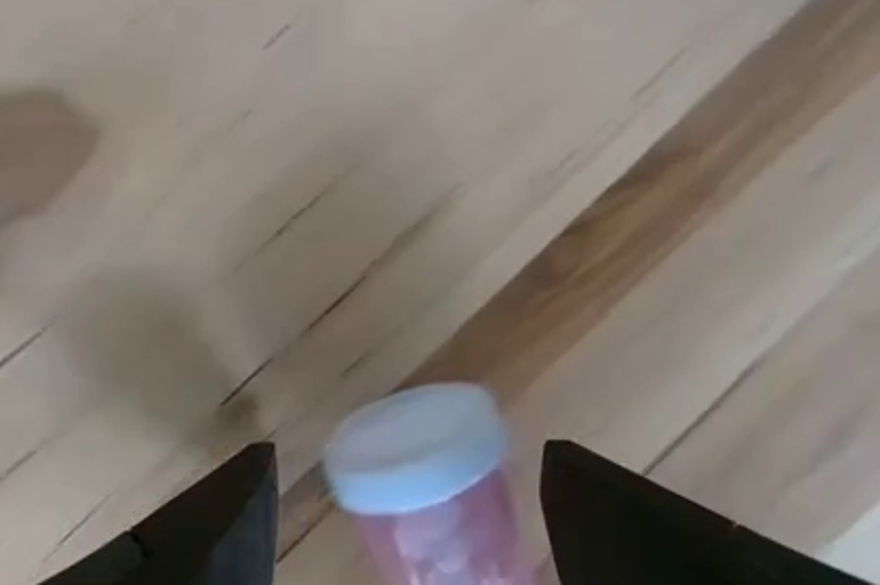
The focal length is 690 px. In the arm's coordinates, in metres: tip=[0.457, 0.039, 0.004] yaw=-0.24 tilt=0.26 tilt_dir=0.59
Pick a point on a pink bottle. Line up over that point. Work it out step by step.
Pink bottle: at (415, 449)
Spot straight below the gripper: (423, 468)
Gap right in the picture ≈ -0.002 m
Gap up in the picture ≈ 0.004 m
Picture right, in the arm's axes = (cos(yaw), sin(yaw)) = (cos(-0.24), sin(-0.24)) = (0.971, -0.238)
Picture up, in the arm's axes = (-sin(yaw), cos(yaw)) = (0.238, 0.971)
Move = gap right · picture right + gap up · picture up = -0.002 · (0.971, -0.238) + 0.004 · (0.238, 0.971) = (-0.001, 0.004) m
New position = tip + move = (0.457, 0.039) + (-0.001, 0.004) = (0.456, 0.043) m
Distance to move = √((-0.001)² + 0.004²) = 0.004 m
Lined up already (within 0.02 m)? 0.004 < 0.02, so yes
